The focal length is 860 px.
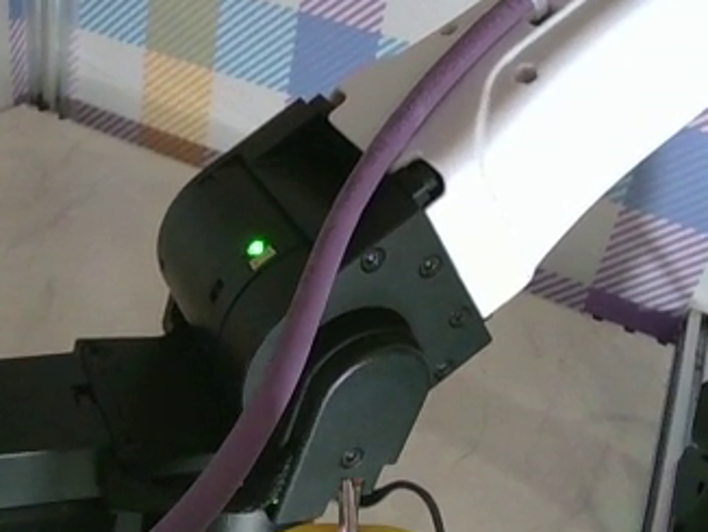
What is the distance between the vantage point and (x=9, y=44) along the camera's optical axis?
92.5 cm

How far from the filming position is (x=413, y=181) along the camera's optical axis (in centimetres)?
20.3

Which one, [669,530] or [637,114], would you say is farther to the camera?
[669,530]

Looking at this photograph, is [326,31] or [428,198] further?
[326,31]

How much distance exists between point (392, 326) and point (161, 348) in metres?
0.073

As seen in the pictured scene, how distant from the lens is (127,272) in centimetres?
68.8

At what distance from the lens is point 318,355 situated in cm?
19.5

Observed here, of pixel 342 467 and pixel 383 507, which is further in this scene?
pixel 383 507

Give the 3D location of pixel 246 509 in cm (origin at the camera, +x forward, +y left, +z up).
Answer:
(20.8, 2.6, -5.9)

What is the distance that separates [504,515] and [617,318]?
35.6 centimetres

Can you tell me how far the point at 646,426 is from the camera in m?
0.638

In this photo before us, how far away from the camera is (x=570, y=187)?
0.220 m

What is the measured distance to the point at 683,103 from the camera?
0.227 meters

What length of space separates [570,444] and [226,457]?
1.528 feet

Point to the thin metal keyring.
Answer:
(348, 520)

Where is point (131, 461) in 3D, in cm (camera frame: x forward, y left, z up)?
(20.3, 5.3, -4.7)

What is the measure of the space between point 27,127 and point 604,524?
67.9 cm

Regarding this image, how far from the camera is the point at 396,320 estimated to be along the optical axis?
8.03 inches
